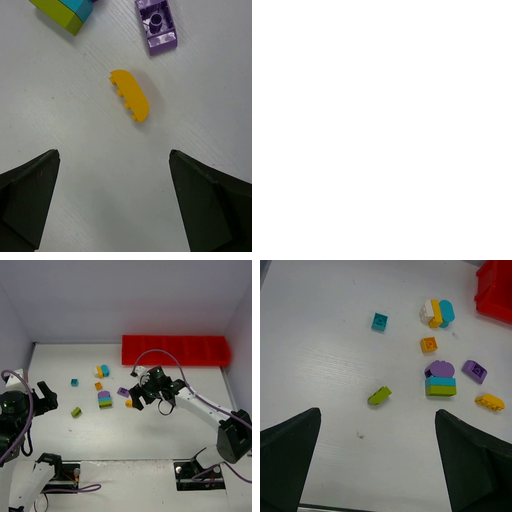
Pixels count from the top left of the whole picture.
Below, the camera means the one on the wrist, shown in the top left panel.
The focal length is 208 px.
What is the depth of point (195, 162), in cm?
11.3
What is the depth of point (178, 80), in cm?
23.8
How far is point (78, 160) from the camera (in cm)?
26.9
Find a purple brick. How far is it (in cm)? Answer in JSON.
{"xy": [157, 26], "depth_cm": 21.6}
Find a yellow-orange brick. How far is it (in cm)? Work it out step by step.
Position in the image: (130, 95)
Edge pixels: (116, 69), (145, 119)
Apparent size = √((145 - 116)² + (119 - 69)²) = 58 px
Physical size ≈ 6.0 cm
Distance from the camera = focal length · physical size / apparent size = 208 · 6.0 / 58 = 21.5 cm
